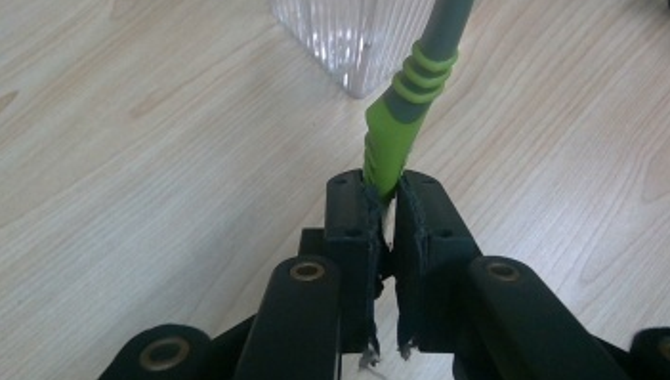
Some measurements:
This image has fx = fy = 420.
How far from the camera would you say pixel [14, 304] is? Report lengths in centimetres. Answer in a sentence.
The distance between the camera and pixel [14, 304] comes out to 19.2cm.
farther from camera: pixel [94, 52] or pixel [113, 333]? Answer in a sentence.
Of pixel [94, 52] and pixel [113, 333], the one with the larger depth is pixel [94, 52].
How far are pixel [14, 304] and the green-and-grey toothbrush at [399, 119] from each other? Report lengths in centimetres. Tell me briefly.
Straight-line distance, pixel [14, 304] to the green-and-grey toothbrush at [399, 119]: 20.5cm.
Is the green-and-grey toothbrush at [399, 119] less than 10cm away from where the picture was taken? (yes/no)
Yes.
Estimate the camera's range to pixel [264, 77]. Report lengths in centimetres. Answer in a sentence.
From the look of it, pixel [264, 77] is 22.7cm from the camera.
So how far is pixel [613, 233] from pixel [14, 209]? Report lengths in centimetres. Tell me briefly.
The straight-line distance between pixel [613, 233] and pixel [14, 209] is 30.2cm.
